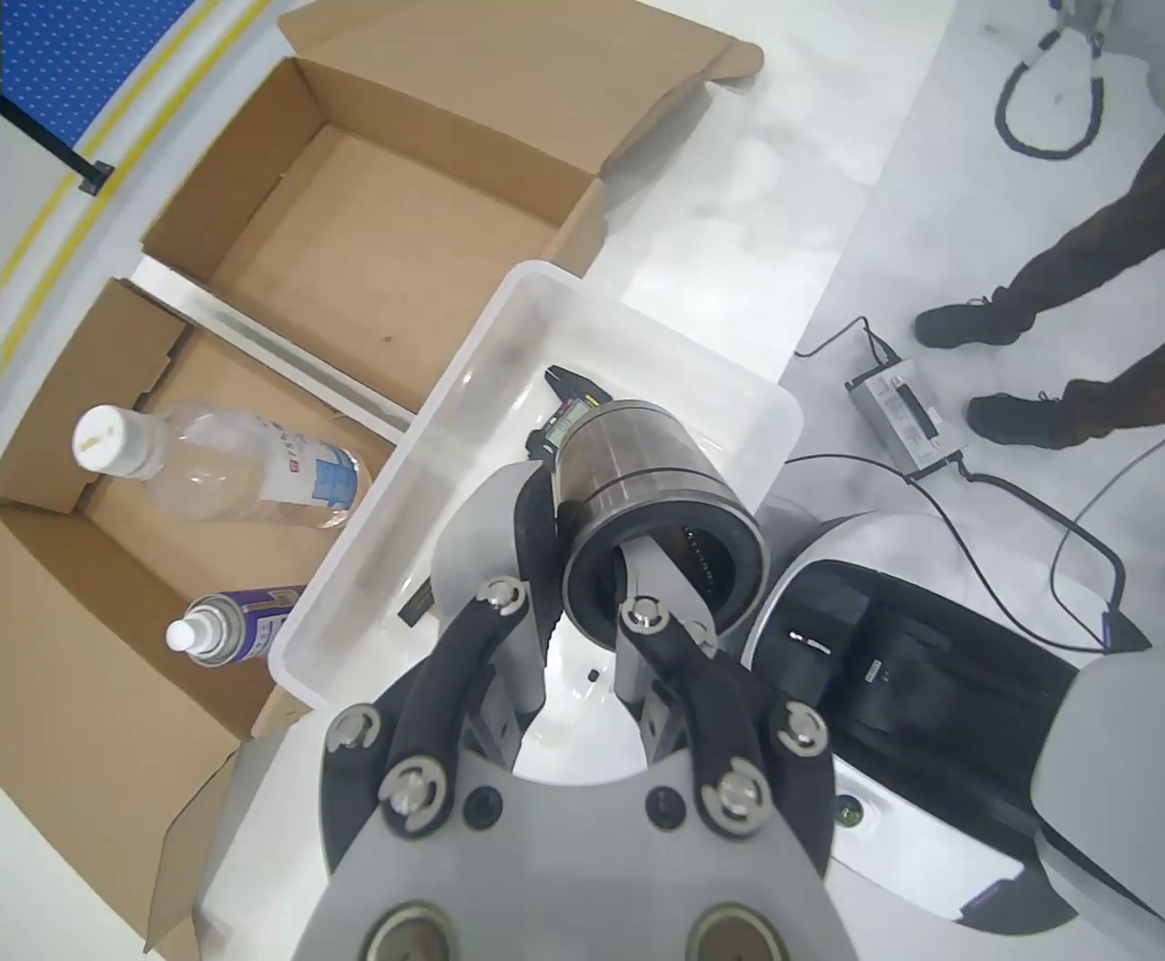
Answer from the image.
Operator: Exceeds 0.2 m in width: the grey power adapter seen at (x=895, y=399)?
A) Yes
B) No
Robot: B) No
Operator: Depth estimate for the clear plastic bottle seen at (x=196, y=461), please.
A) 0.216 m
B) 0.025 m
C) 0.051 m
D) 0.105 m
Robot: A) 0.216 m
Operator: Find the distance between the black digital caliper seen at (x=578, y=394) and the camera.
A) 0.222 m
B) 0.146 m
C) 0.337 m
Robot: C) 0.337 m
